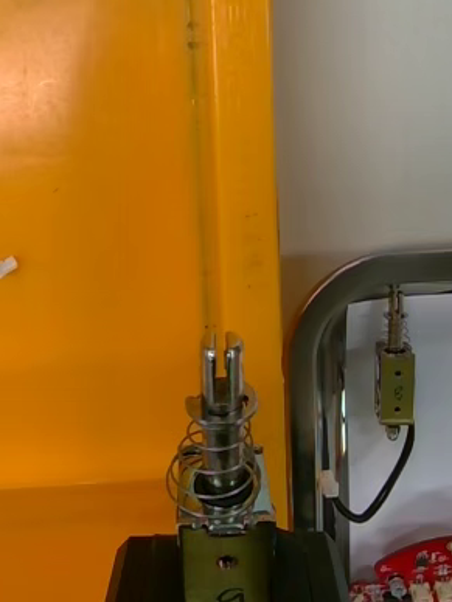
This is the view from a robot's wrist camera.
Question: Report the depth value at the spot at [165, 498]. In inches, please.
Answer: Approx. 9.9 inches

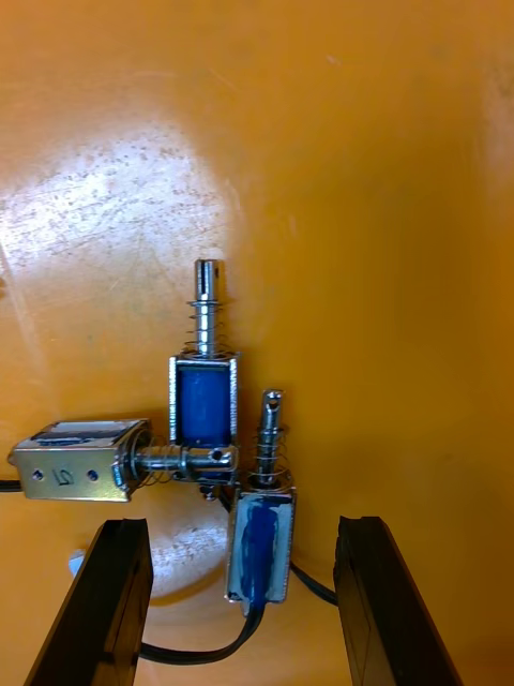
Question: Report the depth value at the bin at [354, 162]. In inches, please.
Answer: Approx. 4.0 inches

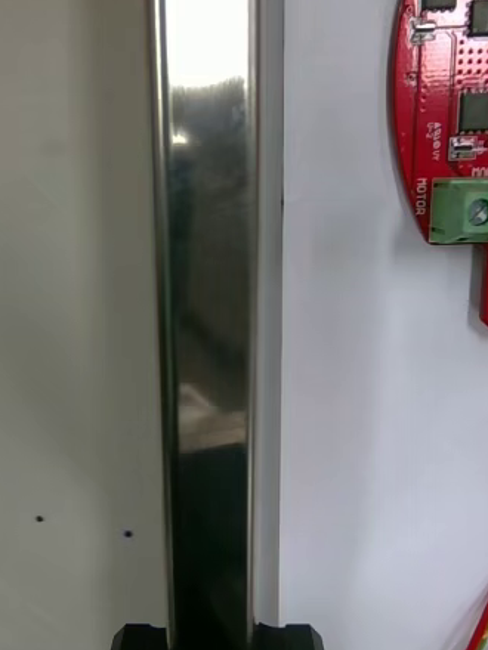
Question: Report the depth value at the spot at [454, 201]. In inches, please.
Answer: Approx. 4.4 inches

